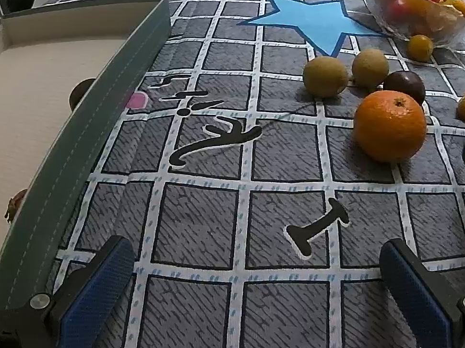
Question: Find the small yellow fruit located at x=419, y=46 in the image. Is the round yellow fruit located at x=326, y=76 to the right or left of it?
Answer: left

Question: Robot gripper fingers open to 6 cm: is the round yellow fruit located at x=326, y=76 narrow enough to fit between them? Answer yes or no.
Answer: yes

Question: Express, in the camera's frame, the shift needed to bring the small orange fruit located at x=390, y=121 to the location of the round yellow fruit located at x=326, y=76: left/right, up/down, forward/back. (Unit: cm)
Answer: left: 2.2 cm, then up: 3.0 cm, then forward: 3.6 cm

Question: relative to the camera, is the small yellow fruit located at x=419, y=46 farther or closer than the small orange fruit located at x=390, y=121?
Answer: farther

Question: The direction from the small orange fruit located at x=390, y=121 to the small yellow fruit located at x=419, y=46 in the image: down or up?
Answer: up

